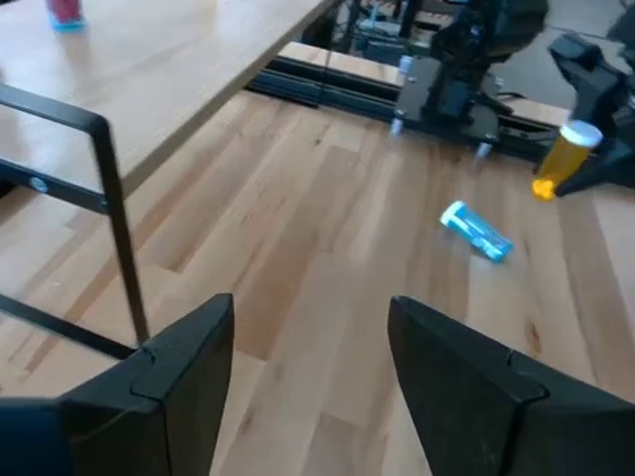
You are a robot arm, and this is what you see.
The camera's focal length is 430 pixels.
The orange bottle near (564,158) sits 31 centimeters from the camera.
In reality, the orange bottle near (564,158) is 2 centimeters wide.
